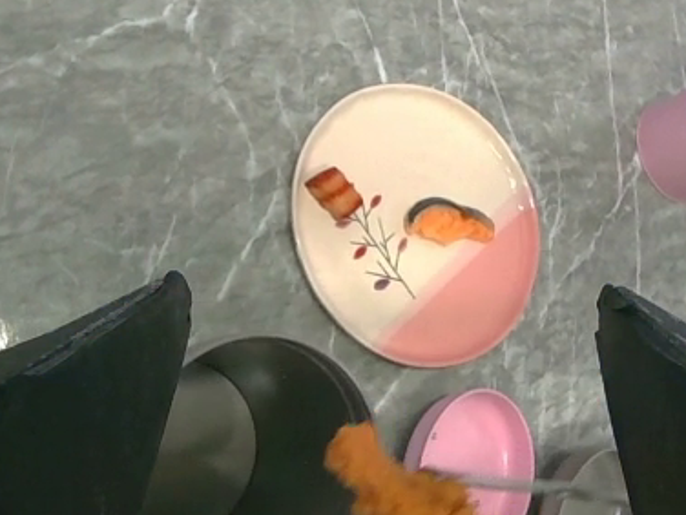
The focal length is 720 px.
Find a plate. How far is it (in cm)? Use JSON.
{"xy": [424, 304], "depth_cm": 50.8}
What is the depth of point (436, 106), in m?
0.555
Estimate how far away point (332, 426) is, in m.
0.326
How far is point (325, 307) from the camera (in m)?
0.459
